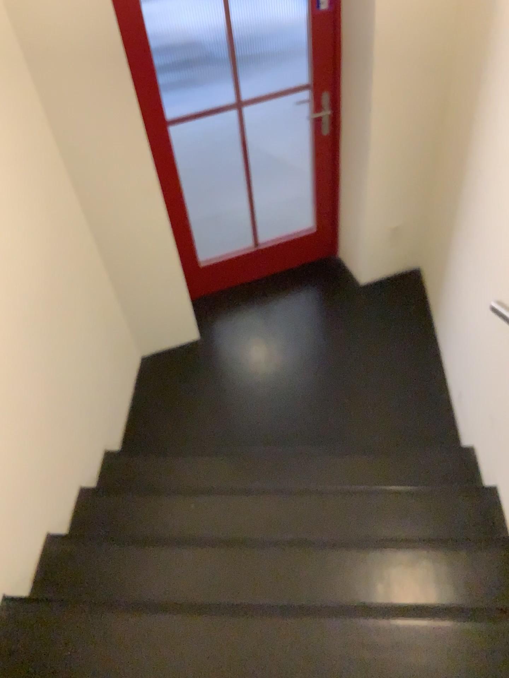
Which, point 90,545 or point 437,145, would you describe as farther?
point 437,145

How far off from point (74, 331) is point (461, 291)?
1665mm

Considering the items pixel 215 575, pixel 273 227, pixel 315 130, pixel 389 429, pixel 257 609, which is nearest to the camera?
pixel 257 609

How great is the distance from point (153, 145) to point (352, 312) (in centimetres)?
149

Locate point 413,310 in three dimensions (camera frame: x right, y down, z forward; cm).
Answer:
(92, -16, 332)

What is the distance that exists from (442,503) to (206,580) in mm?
942

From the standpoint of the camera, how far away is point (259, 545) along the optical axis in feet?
6.64

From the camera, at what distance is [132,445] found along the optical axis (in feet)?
9.20

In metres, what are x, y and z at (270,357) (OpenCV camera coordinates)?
(0.08, 0.11, 3.18)

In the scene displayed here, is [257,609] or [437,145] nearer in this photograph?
[257,609]

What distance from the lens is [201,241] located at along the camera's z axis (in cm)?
402

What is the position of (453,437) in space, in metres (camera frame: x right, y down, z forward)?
(0.91, 0.46, 2.63)

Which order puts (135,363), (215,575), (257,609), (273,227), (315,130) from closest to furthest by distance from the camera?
1. (257,609)
2. (215,575)
3. (315,130)
4. (135,363)
5. (273,227)

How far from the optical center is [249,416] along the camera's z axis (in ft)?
9.61

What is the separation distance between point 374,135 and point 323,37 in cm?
50

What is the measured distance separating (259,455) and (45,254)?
4.22 feet

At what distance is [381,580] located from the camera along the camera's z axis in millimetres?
1827

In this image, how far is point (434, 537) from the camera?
6.54 feet

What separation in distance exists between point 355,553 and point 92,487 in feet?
3.85

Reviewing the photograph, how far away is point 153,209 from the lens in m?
2.63

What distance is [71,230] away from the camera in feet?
7.82

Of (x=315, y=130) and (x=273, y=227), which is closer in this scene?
(x=315, y=130)

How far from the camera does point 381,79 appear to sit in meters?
2.58
